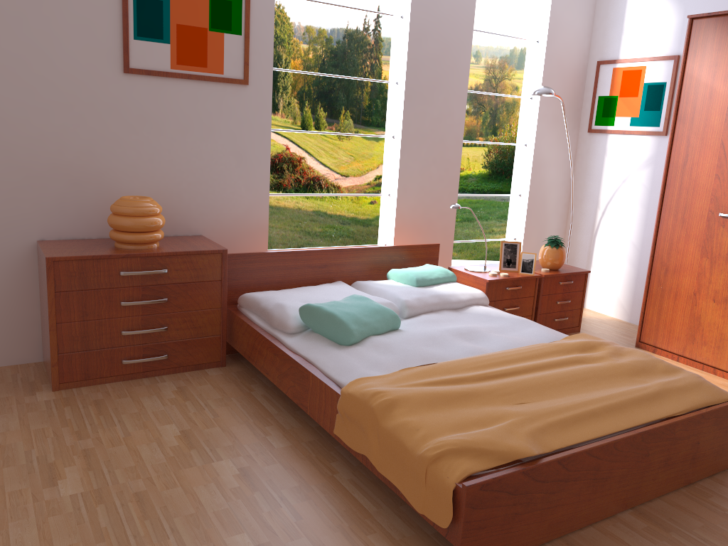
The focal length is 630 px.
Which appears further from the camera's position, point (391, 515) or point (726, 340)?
point (726, 340)

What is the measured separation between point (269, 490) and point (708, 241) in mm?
2837

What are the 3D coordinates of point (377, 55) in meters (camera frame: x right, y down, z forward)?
(0.13, -2.07, 6.00)

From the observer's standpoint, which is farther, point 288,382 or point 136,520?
point 288,382

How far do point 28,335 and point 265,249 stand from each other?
131cm

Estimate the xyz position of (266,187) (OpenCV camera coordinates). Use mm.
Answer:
(-556, -491, 3613)

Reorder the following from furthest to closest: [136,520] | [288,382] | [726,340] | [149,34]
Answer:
1. [726,340]
2. [149,34]
3. [288,382]
4. [136,520]

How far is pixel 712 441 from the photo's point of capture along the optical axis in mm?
2413

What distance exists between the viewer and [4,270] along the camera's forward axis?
3009mm

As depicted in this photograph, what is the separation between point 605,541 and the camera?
2019mm

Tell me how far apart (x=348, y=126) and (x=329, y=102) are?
11.8 inches

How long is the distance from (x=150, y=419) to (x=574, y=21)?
394 centimetres

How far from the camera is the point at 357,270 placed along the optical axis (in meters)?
3.76

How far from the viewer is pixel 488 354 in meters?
2.68

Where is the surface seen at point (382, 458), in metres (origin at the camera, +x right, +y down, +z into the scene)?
(0.06, 0.61, 2.08)

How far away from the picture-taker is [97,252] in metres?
2.87

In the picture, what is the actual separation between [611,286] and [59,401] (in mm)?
3745

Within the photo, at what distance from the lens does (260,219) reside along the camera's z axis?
11.9 ft

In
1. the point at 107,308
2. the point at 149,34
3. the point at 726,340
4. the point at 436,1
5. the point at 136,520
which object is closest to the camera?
the point at 136,520

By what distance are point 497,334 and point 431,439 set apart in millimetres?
1244

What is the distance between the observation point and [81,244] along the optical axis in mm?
3017

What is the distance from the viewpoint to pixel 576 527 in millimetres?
2058

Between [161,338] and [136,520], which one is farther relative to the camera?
[161,338]
